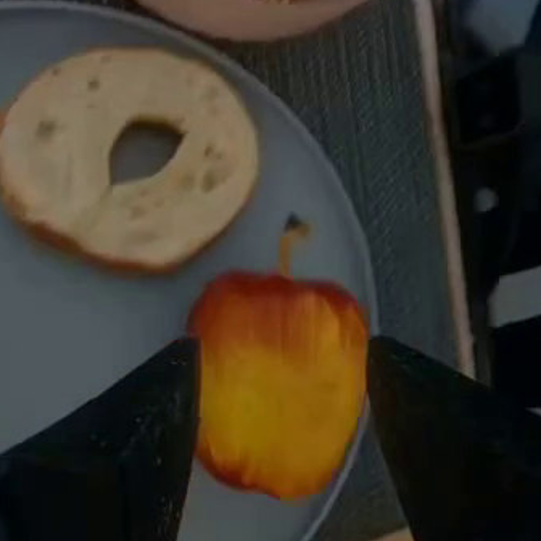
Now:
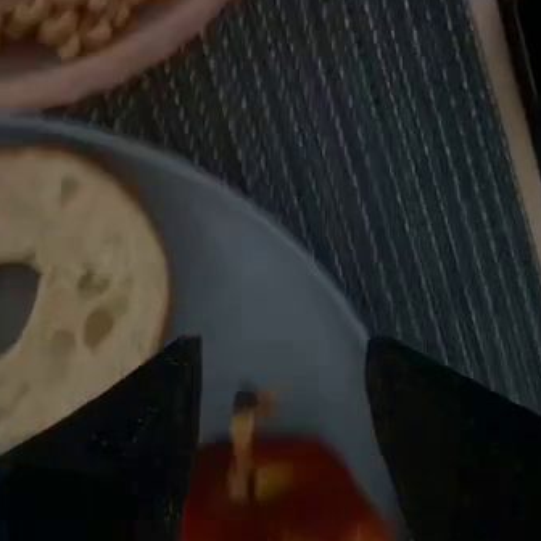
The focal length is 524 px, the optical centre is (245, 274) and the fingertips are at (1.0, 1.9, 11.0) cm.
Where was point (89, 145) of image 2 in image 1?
[229, 73]
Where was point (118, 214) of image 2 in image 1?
[236, 119]
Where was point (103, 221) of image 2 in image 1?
[226, 119]
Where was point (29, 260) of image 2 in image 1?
[179, 123]
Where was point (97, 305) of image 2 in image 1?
[213, 166]
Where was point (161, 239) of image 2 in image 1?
[252, 144]
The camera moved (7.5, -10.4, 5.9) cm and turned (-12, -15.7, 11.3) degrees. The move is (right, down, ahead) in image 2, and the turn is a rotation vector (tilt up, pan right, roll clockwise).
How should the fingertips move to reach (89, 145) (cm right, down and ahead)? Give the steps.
In image 1: (229, 73)
Lens distortion: small
Corrected for the turn = (229, 73) rotated by (12, 15.7, -11.3) degrees = (324, -79)
Parallax in x = 324 - 89 = 235 px
Pixels from centre = 324 - 245 = 79 px
Depth = (focal length × move right - pixels from centre × move ahead) / parallax = (524 × 7.5 - 79 × 5.9) / 235 = (3930 - 466.1) / 235 = 3463.9 / 235 = 14.7 cm
Right of the camera = (x - centre x) × depth / focal length = (89 - 245) × 14.7 / 524 = -4.4 cm
Down from the camera = (y - centre y) × depth / focal length = (145 - 274) × 14.7 / 524 = -3.6 cm
From the fingertips = (right, down, depth) - fingertips = (-4.4, -3.6, 14.7) - (1.0, 1.9, 11.0) = (-5.4, -5.5, 3.7) cm
Would the fingertips close on that exact spot? no
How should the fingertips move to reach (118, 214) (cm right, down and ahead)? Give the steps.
In image 1: (236, 119)
Lens distortion: small
Corrected for the turn = (236, 119) rotated by (12, 15.7, -11.3) degrees = (342, -26)
Parallax in y = -26 - 214 = -240 px
Pixels from centre = -26 - 274 = -300 px
Depth = (focal length × move down - pixels from centre × move ahead) / parallax = (524 × (-10.4) - (-300) × 5.9) / (-240) = (-5449.6 - (-1770)) / (-240) = -3679.6 / (-240) = 15.3 cm
Right of the camera = (x - centre x) × depth / focal length = (118 - 245) × 15.3 / 524 = -3.7 cm
Down from the camera = (y - centre y) × depth / focal length = (214 - 274) × 15.3 / 524 = -1.8 cm
From the fingertips = (right, down, depth) - fingertips = (-3.7, -1.8, 15.3) - (1.0, 1.9, 11.0) = (-4.7, -3.7, 4.3) cm
Would the fingertips close on that exact spot? no
